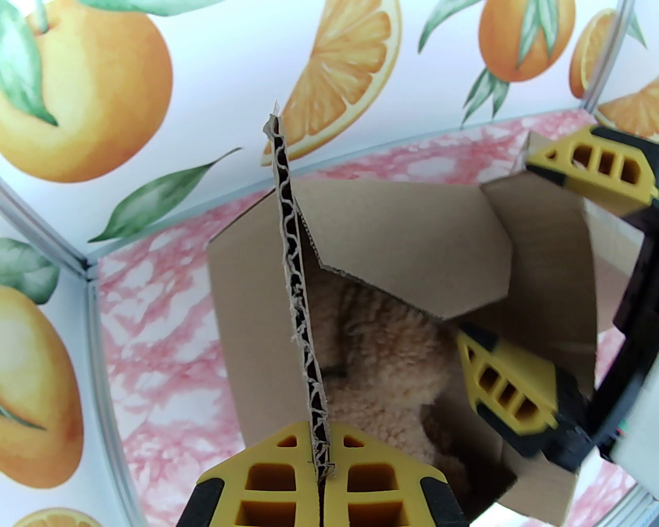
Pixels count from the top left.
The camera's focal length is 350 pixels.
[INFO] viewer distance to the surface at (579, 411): 10.0 centimeters
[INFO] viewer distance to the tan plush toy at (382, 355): 16.0 centimeters
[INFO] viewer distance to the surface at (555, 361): 15.2 centimeters
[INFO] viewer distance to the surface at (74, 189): 40.6 centimeters
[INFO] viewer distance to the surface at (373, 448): 7.4 centimeters
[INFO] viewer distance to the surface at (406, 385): 15.6 centimeters
